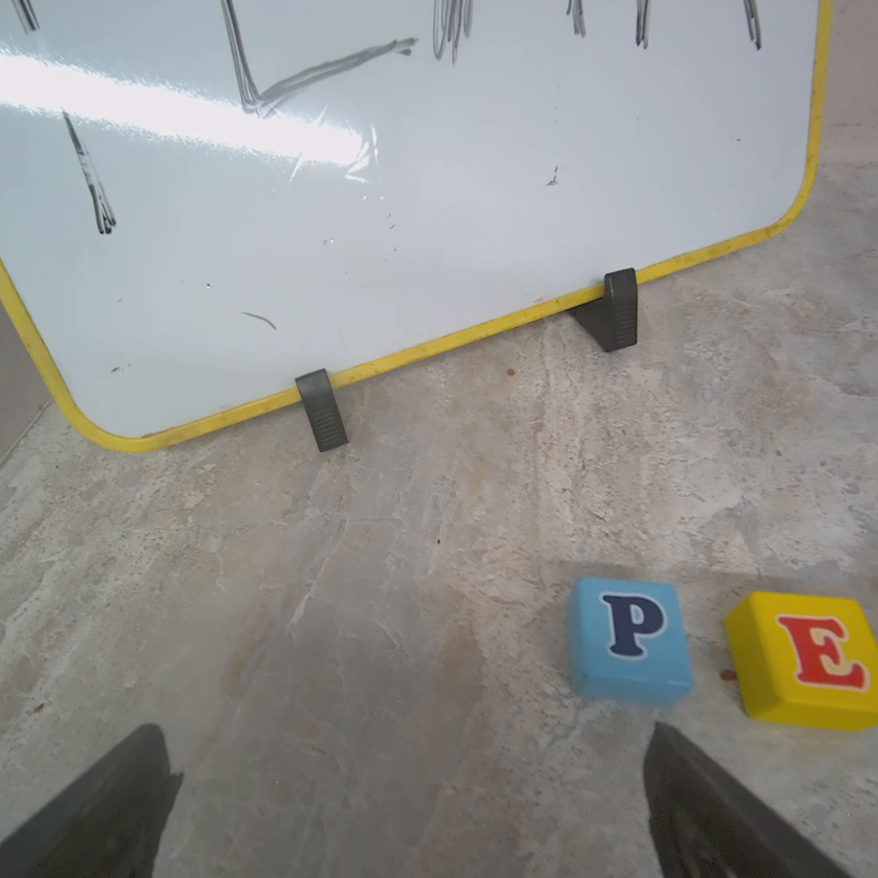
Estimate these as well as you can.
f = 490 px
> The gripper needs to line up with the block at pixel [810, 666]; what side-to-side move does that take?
Right by 0.106 meters.
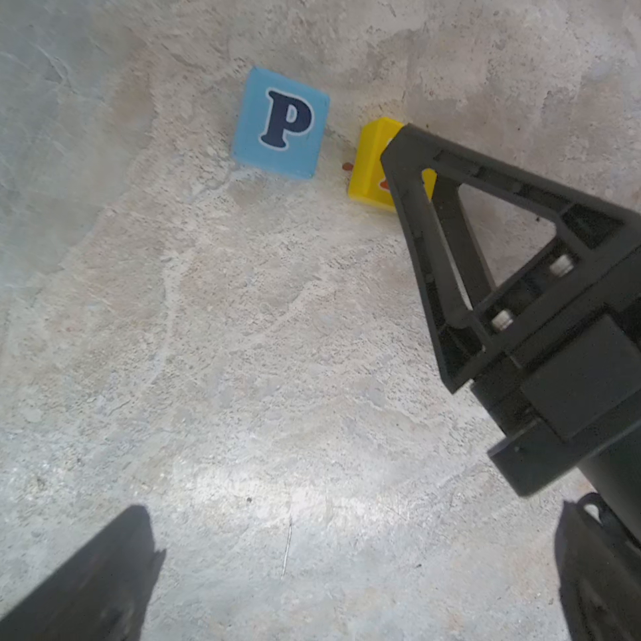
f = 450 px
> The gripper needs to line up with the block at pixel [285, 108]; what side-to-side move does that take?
Left by 0.025 meters.
